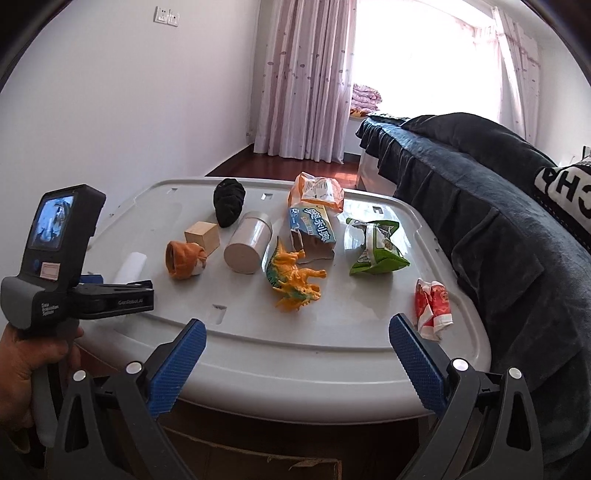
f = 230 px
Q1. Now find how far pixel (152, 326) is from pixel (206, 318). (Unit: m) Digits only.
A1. 0.061

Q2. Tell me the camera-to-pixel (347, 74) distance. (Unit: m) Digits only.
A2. 1.405

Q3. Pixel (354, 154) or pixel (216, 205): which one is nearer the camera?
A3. pixel (216, 205)

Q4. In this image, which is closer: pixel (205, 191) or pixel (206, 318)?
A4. pixel (206, 318)

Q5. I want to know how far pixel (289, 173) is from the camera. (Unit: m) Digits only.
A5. 1.605

